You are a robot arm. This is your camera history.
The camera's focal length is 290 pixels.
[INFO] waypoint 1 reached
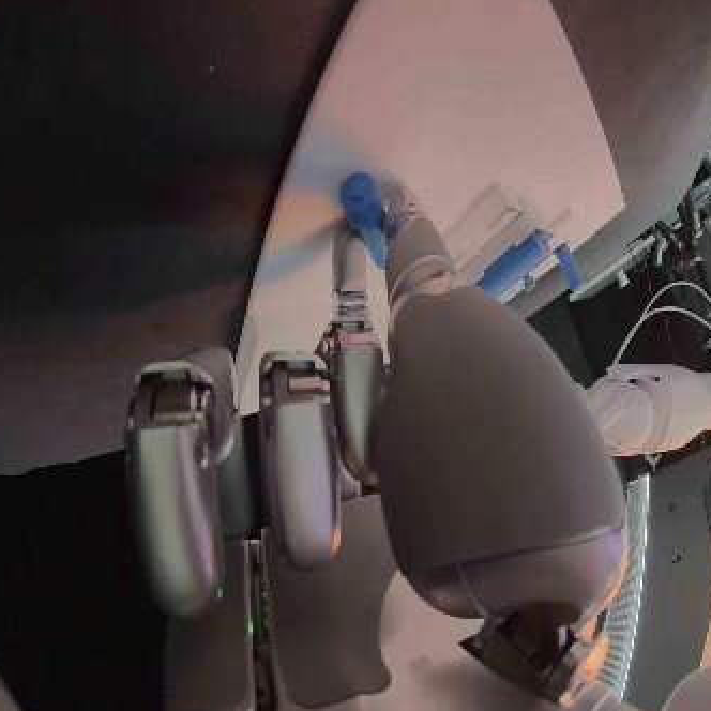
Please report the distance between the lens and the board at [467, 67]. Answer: 0.070m
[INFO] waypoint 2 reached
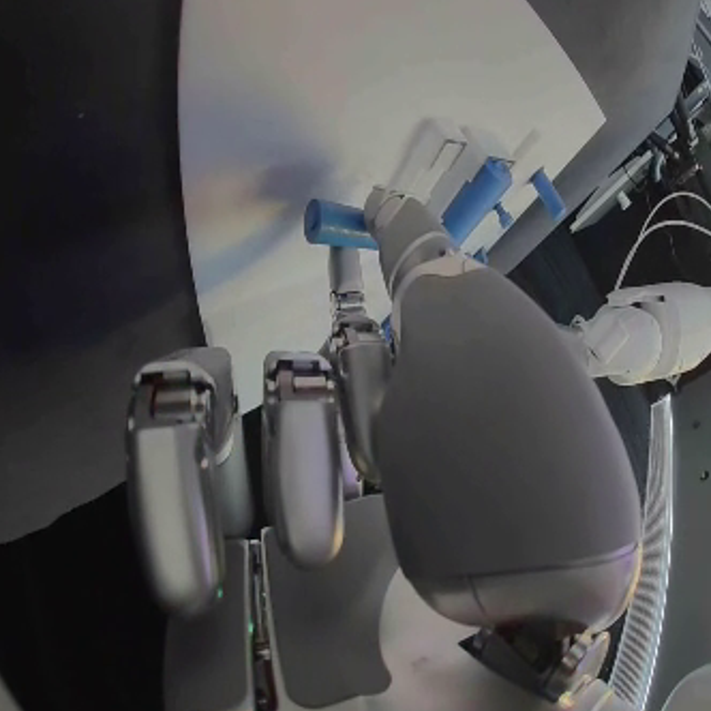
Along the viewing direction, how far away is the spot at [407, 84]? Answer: 0.096m
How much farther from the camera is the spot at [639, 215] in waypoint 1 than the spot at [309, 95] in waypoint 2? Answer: 0.215m
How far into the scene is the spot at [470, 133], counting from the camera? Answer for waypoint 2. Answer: 0.132m
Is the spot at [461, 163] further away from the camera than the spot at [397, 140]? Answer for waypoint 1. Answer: yes
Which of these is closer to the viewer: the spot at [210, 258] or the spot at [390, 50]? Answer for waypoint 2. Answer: the spot at [390, 50]
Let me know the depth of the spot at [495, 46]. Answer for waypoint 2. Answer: 0.090m
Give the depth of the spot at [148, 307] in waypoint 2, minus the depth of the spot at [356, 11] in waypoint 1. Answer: 0.076m
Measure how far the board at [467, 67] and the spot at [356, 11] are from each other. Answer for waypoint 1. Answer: 0.042m
